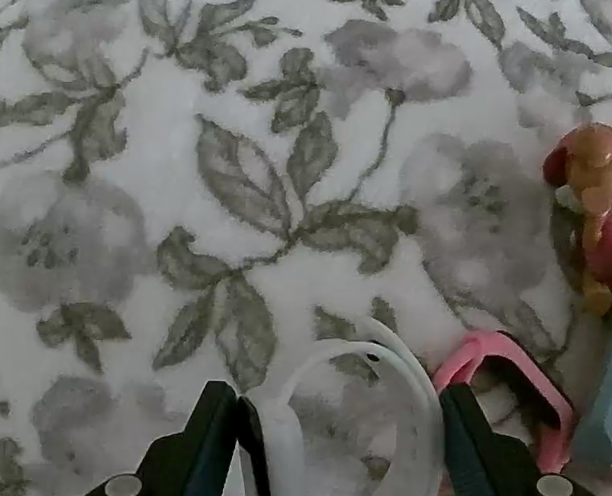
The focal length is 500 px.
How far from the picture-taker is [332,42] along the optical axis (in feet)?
0.663

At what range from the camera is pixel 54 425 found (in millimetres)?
149

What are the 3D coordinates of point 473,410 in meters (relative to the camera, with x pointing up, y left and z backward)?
(-0.035, -0.036, -0.098)

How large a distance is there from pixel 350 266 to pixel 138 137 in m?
0.096

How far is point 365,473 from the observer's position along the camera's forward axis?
0.499 feet

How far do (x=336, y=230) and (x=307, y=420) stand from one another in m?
0.067

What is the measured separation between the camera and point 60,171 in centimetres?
17.7

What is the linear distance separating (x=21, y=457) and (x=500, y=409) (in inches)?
6.83

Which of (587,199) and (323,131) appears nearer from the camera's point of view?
(587,199)

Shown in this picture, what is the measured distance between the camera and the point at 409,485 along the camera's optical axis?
0.110 meters

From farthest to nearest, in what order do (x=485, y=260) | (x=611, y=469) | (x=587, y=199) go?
1. (x=485, y=260)
2. (x=587, y=199)
3. (x=611, y=469)

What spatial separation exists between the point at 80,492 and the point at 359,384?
105mm

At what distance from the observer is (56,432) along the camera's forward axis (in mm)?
148

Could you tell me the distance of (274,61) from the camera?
19.7 centimetres

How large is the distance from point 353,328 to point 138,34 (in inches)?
6.14

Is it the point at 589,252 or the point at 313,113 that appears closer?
the point at 589,252

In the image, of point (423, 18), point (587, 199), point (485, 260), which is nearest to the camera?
point (587, 199)

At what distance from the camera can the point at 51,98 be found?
186mm

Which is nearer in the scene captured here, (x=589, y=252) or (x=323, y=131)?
(x=589, y=252)

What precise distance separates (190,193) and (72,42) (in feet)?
0.331

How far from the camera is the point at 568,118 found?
7.90 inches

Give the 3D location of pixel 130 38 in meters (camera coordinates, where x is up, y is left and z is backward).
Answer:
(0.094, 0.079, -0.197)

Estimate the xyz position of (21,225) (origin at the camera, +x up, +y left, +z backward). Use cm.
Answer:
(1.0, 11.0, -16.9)
